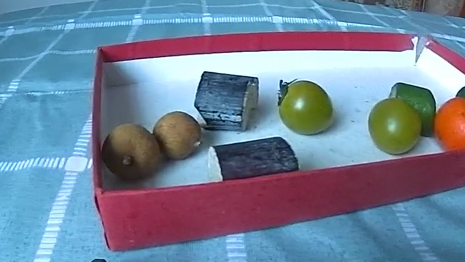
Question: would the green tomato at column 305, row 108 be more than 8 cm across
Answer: no

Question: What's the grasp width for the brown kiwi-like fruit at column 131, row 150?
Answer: 3.0 cm

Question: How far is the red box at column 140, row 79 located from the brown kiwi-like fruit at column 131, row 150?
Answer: 12.7 cm

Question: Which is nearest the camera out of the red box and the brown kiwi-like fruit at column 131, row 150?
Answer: the brown kiwi-like fruit

